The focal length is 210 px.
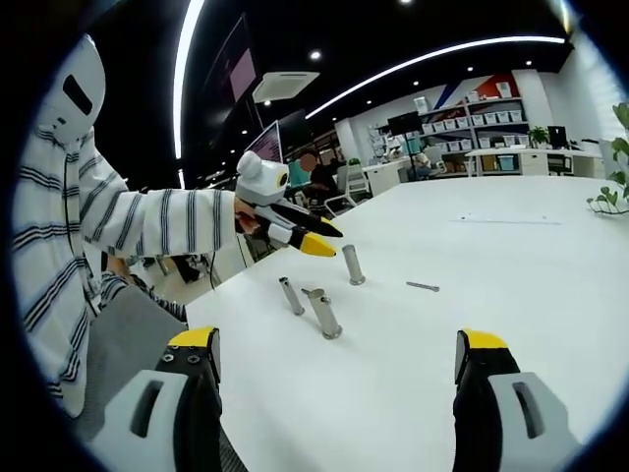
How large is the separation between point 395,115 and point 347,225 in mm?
5574

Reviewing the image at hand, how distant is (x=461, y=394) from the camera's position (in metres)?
0.074

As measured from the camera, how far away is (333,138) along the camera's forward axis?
224.55 inches

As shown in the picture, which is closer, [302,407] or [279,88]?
[302,407]

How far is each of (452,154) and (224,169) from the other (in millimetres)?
5711

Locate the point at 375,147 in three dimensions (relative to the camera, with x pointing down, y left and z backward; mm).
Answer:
(-2628, -1316, -5313)

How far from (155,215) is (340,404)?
35.7 centimetres

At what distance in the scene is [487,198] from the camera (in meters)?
0.498

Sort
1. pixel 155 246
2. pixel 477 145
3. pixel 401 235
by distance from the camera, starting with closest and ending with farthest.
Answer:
pixel 155 246 → pixel 401 235 → pixel 477 145

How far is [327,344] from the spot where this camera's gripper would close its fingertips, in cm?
12.3

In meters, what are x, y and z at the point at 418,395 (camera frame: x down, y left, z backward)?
(0.133, -0.077, -0.131)

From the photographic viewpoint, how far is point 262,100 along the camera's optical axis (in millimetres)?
2849

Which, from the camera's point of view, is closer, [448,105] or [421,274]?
[421,274]

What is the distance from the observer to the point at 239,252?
6.358ft

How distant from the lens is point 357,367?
186 mm

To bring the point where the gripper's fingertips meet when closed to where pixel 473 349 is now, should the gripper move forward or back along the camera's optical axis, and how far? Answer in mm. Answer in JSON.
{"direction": "back", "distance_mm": 34}

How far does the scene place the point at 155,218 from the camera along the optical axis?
24.6cm

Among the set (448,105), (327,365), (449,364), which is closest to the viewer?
(449,364)

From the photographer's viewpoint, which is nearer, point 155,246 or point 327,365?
point 327,365

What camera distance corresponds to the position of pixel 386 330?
0.221 m

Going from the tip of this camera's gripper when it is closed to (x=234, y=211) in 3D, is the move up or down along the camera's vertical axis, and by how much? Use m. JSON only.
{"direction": "up", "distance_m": 0.107}

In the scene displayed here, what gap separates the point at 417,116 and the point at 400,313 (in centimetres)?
402.0

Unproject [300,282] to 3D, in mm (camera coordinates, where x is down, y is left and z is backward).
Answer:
(82, 56, -406)

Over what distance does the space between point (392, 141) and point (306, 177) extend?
10.158 feet

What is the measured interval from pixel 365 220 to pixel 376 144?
5.456 meters

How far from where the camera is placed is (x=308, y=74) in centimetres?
229.9

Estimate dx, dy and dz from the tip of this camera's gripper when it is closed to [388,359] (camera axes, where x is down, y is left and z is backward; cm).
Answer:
(5.9, -5.7, -5.7)
